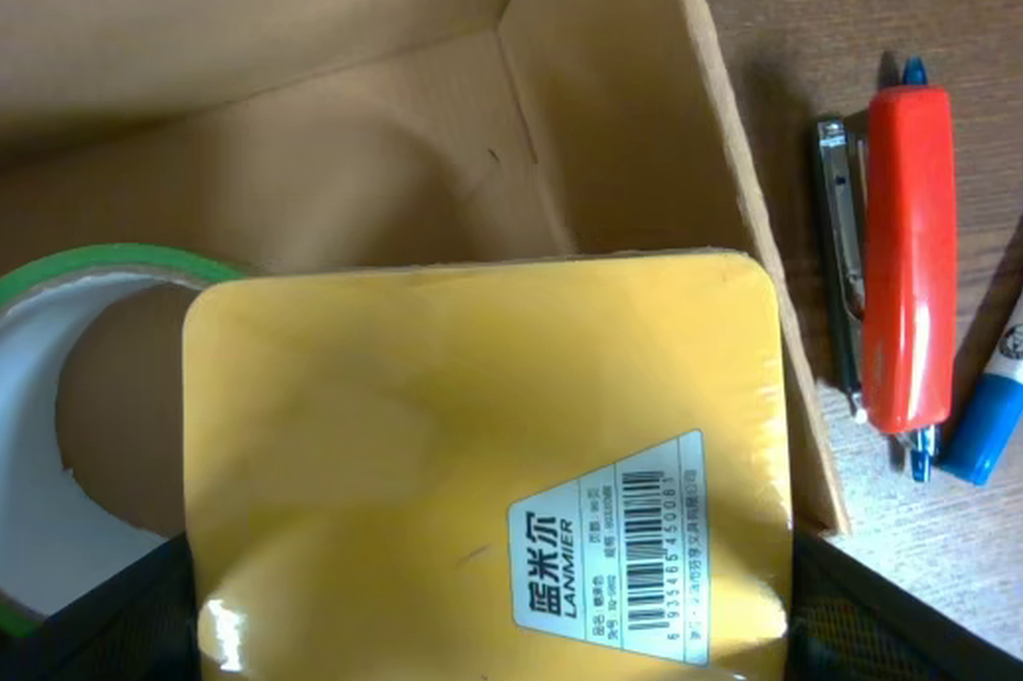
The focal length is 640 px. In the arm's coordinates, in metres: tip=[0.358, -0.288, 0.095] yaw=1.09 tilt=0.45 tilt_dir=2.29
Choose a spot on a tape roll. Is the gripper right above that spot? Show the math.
Tape roll: pixel (20, 539)
Spot straight below the gripper: (496, 557)
Offset right in the picture ≈ -0.103 m
Offset up in the picture ≈ -0.020 m (as if seen from straight overhead; perspective puts the point's pixel above the landing spot)
Picture right, in the arm's axes = (cos(yaw), sin(yaw)) = (cos(1.09), sin(1.09)) = (0.462, 0.887)
Picture up, in the arm's axes = (-sin(yaw), cos(yaw)) = (-0.887, 0.462)
Move = offset right * picture right + offset up * picture up = -0.103 * (0.462, 0.887) + (-0.020) * (-0.887, 0.462) = (-0.030, -0.101) m
Target = tip + move = (0.358, -0.288) + (-0.030, -0.101) = (0.328, -0.389) m
Length of the move = sqrt((-0.030)^2 + (-0.101)^2) = 0.105 m
Lined up (within 0.02 m)? 0.105 >= 0.02, so no
